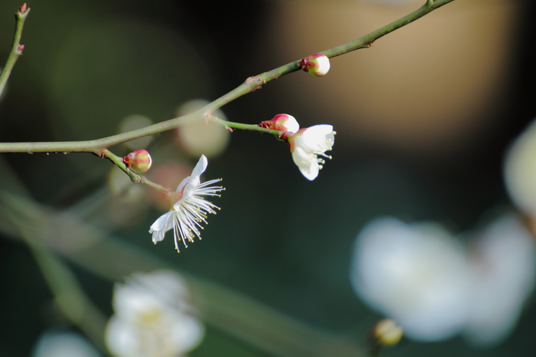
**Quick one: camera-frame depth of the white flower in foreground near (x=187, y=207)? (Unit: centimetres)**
18.8 centimetres

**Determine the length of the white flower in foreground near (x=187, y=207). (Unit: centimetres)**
2.6 centimetres

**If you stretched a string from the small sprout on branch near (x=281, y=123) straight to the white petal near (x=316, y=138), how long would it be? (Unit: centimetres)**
0.9 centimetres

